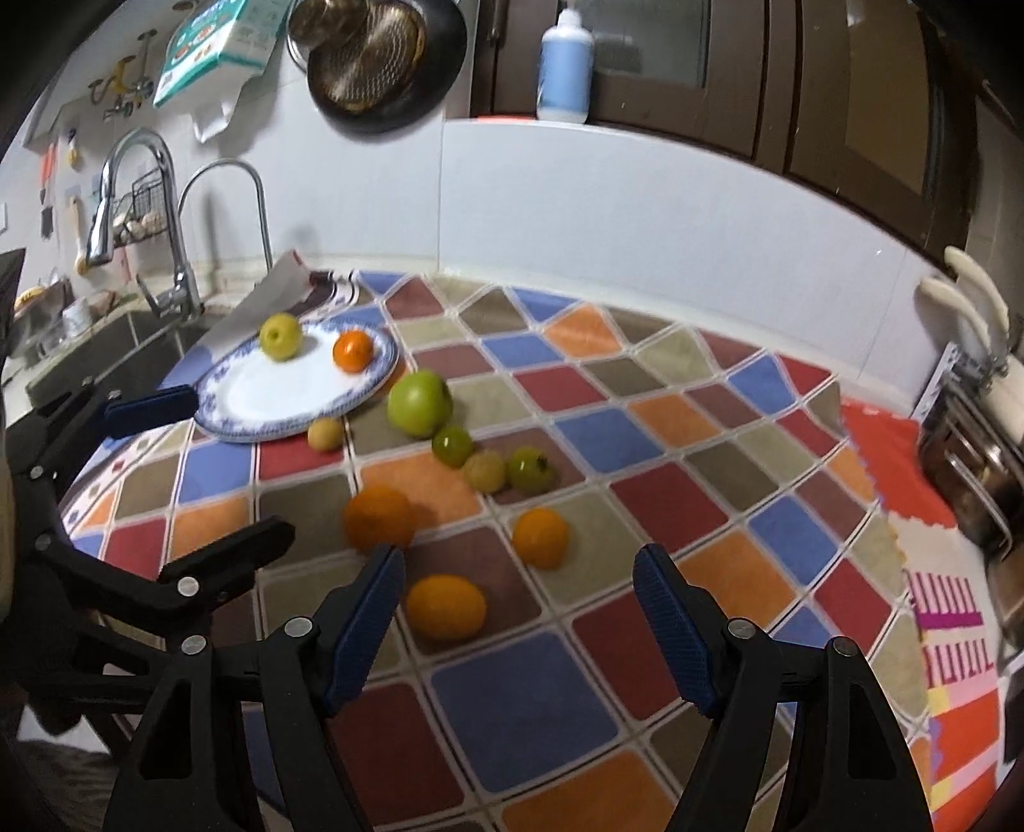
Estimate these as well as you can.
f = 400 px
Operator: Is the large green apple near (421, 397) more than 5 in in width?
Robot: No
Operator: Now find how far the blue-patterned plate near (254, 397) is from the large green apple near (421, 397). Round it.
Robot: ~7 in
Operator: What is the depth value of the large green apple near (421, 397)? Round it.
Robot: ~10 in
